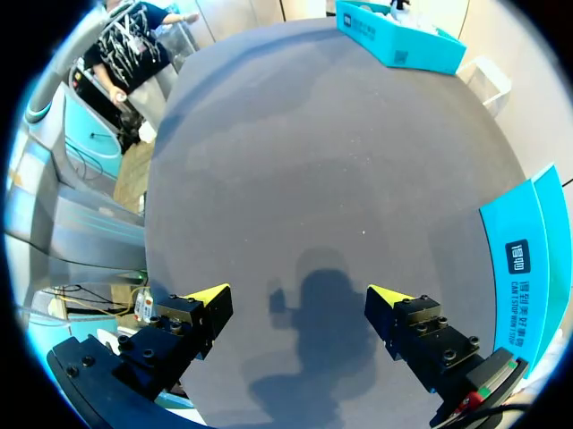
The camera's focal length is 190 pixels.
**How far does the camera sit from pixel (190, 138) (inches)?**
Depth: 13.3 in.

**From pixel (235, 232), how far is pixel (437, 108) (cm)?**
49.5 cm

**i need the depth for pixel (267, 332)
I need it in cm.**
Roughly 23.2 cm from the viewpoint.

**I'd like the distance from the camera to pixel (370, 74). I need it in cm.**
32.7 cm or so.

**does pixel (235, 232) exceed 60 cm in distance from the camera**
no

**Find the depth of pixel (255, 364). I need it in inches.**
It's roughly 8.7 in from the lens.

